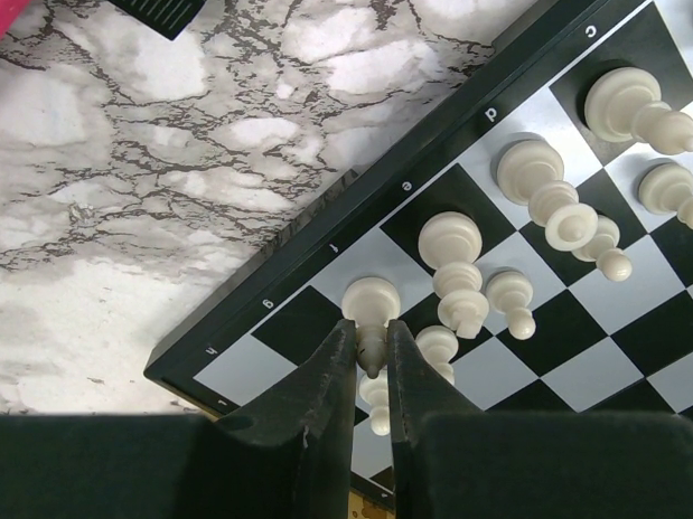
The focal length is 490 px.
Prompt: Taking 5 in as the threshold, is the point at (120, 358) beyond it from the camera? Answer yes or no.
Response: Yes

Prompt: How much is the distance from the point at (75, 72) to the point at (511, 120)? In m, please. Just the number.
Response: 0.125

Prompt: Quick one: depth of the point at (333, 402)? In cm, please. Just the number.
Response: 8.6

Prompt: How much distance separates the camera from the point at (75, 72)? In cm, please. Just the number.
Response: 14.8

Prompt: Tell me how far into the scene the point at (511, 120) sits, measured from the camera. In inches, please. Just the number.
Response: 5.2

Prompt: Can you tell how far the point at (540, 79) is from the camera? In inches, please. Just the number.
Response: 5.0

